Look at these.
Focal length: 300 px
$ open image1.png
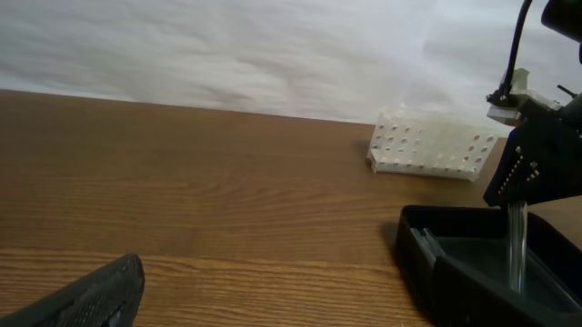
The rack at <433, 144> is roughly 10 cm across.
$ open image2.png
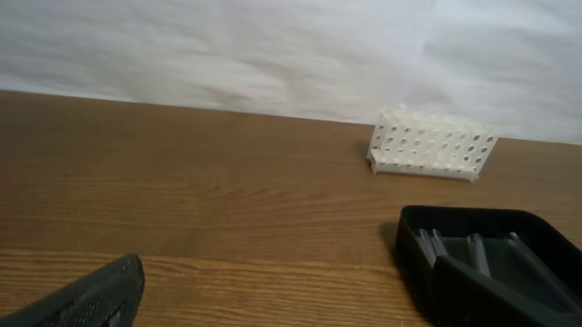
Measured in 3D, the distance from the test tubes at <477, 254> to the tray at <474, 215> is 4 cm.
